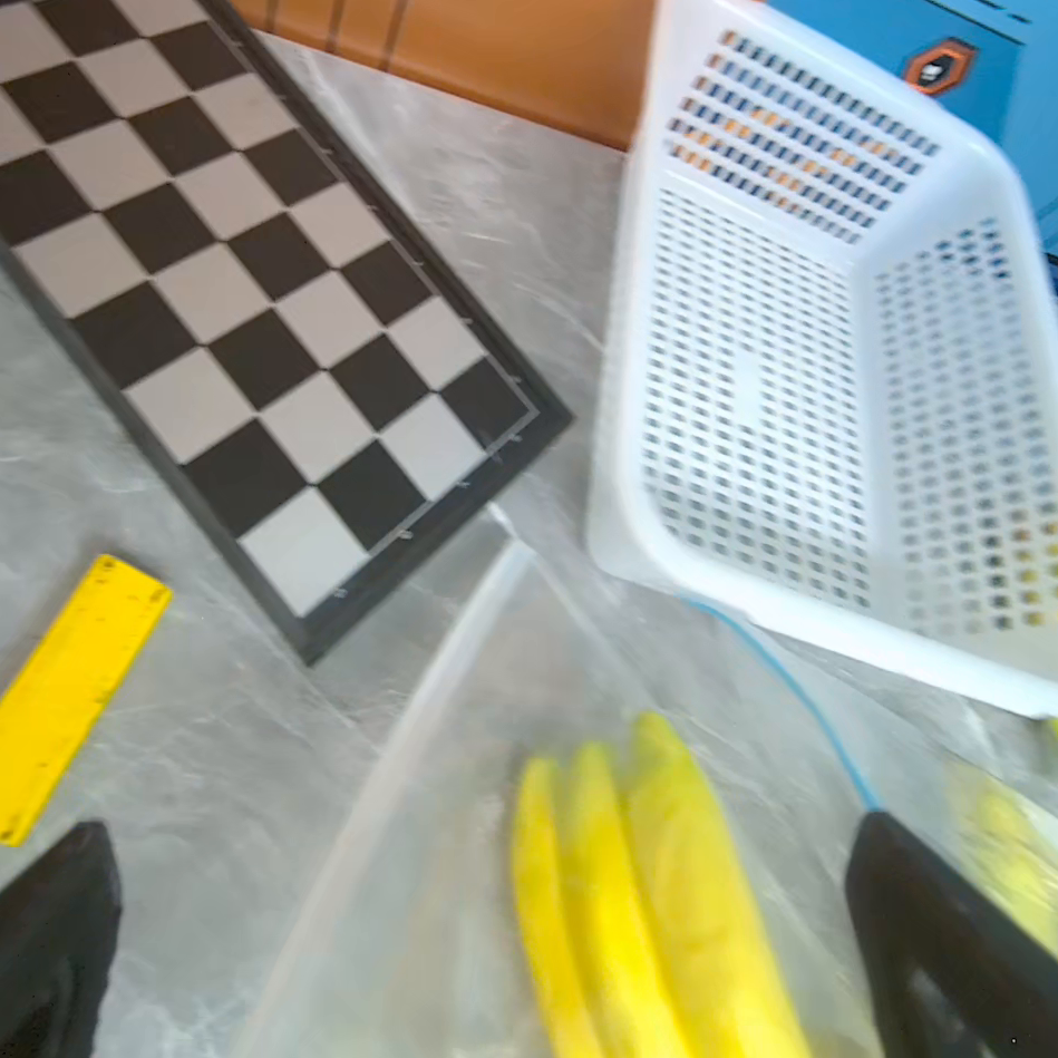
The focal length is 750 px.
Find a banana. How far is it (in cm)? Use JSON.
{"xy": [731, 1006], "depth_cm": 23.8}
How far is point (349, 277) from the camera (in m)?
0.344
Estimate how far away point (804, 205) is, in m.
0.527
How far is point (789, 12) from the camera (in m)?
0.454
